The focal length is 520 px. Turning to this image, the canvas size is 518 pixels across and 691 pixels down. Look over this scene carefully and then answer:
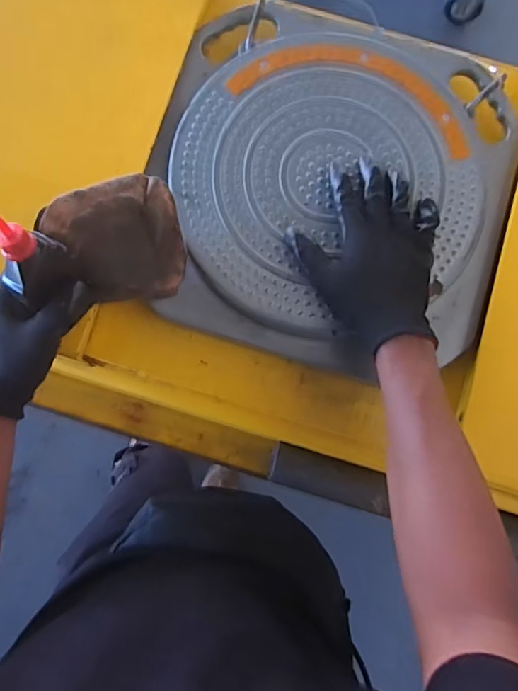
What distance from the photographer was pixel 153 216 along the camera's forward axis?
19.16 inches

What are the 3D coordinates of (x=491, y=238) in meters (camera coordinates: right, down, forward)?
(0.249, -0.115, 0.577)

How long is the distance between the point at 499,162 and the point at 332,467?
1.272 ft

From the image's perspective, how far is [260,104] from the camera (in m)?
0.57

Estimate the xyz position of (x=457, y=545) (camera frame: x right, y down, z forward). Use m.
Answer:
(0.154, 0.157, 0.412)

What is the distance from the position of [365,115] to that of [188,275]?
0.860 ft

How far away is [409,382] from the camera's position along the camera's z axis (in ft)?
1.50

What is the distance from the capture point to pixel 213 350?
572 millimetres

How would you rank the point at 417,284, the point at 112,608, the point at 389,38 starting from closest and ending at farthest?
1. the point at 112,608
2. the point at 417,284
3. the point at 389,38

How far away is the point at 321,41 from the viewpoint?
1.964ft

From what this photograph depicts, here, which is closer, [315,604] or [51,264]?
[51,264]

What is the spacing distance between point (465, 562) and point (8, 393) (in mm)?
410

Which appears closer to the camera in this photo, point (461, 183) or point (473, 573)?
point (473, 573)

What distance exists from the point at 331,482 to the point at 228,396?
16.1cm

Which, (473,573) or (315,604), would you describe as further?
(315,604)

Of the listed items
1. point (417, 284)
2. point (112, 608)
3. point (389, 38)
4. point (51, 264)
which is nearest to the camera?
point (112, 608)

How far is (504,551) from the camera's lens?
0.41 m

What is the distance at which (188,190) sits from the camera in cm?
55.3

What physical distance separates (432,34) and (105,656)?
2152mm

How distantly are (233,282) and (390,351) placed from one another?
0.17m

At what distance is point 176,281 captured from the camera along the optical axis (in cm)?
55.0

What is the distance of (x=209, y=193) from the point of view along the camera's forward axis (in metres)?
0.55

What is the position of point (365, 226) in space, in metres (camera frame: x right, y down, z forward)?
(0.105, -0.118, 0.525)
